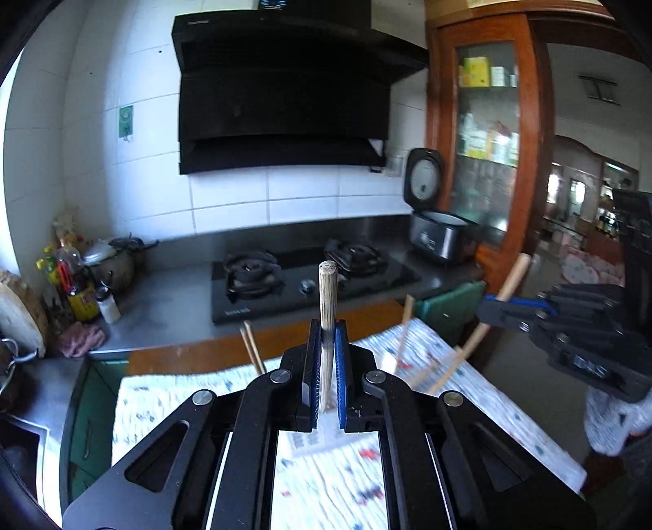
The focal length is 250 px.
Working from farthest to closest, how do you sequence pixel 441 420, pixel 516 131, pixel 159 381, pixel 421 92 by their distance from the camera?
pixel 421 92 → pixel 516 131 → pixel 159 381 → pixel 441 420

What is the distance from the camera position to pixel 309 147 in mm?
964

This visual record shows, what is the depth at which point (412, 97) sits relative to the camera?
42.41 inches

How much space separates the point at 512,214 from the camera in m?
0.86

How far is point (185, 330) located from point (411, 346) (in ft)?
1.99

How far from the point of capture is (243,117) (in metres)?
0.78

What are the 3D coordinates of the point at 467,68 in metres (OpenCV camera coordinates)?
(0.714, -1.008, 0.851)

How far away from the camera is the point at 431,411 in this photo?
0.225ft

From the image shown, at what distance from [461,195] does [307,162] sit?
32.11 inches

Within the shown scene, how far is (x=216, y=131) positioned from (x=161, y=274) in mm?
610

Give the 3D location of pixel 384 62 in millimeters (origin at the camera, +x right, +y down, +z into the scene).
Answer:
(216, -788, 736)

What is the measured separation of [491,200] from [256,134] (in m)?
1.08

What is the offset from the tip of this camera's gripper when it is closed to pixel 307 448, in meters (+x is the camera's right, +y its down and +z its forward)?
(-0.033, 0.252, 0.181)

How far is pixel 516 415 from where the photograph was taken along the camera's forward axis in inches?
13.38

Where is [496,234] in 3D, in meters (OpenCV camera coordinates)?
(0.801, -0.140, 1.009)

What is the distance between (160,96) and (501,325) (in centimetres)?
118.1

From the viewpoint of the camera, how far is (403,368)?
0.51 metres

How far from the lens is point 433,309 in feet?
2.88

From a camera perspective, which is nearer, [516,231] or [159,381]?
[159,381]

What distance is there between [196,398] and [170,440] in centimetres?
1.9

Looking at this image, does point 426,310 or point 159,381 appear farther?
point 426,310

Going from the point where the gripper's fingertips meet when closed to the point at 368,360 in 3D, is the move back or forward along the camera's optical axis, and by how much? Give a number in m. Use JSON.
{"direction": "back", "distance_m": 0.038}

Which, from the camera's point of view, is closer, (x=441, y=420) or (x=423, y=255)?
(x=441, y=420)

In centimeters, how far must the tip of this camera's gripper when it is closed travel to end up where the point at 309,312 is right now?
61.4

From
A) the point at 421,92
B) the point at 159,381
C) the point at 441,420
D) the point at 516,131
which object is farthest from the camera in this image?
the point at 421,92

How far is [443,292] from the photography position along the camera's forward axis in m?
0.91

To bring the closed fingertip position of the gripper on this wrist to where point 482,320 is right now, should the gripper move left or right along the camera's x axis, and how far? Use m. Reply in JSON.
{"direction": "right", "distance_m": 0.112}
